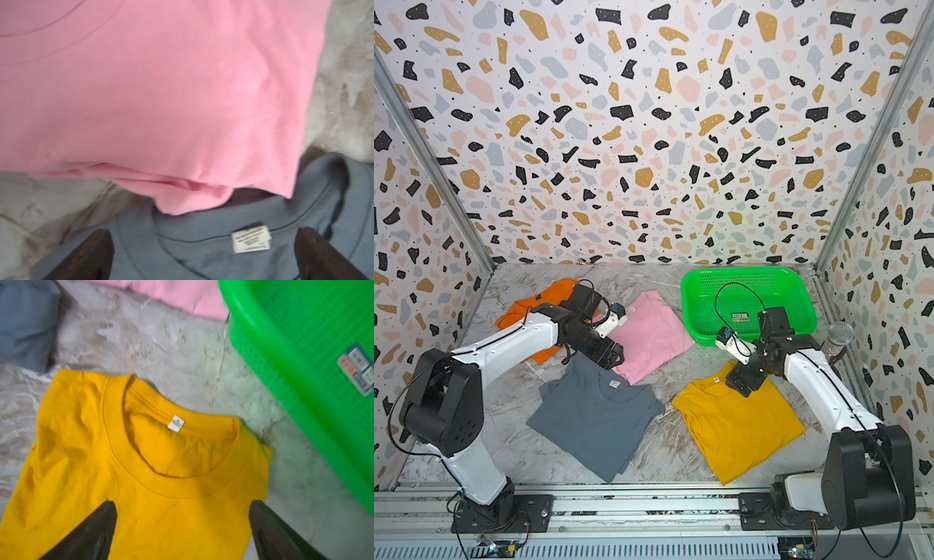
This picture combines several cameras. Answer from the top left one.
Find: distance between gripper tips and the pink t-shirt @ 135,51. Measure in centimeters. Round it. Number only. 11
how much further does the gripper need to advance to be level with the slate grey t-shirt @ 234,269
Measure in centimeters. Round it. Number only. 3
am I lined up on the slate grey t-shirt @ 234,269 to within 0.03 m No.
